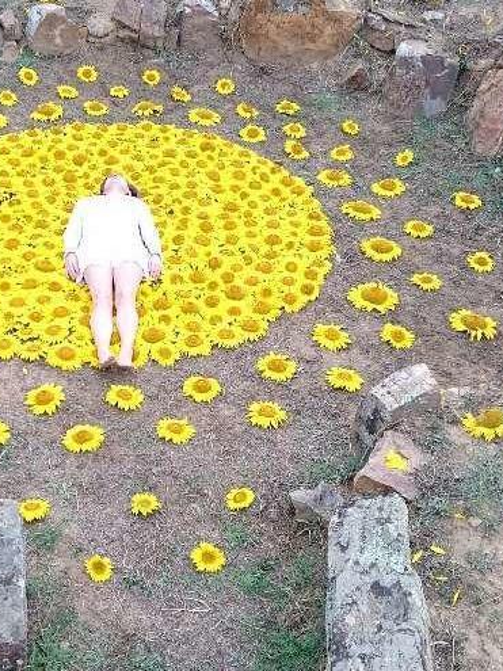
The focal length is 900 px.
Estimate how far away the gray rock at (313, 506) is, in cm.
525.8
